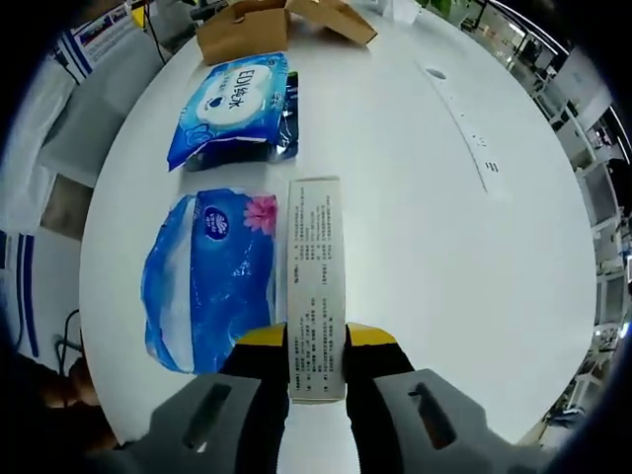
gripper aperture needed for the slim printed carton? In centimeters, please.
2.6 cm.
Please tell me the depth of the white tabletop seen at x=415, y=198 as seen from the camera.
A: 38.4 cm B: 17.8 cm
B
